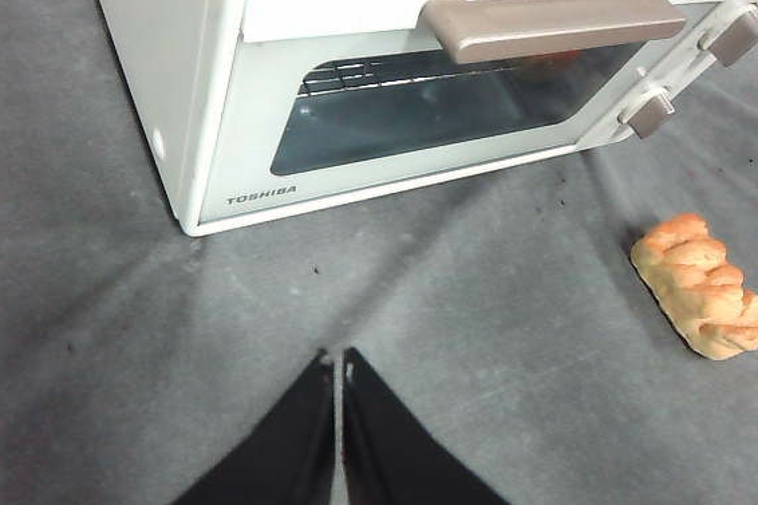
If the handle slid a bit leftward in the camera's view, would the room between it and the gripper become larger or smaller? Smaller
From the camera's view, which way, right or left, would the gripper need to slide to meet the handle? Right
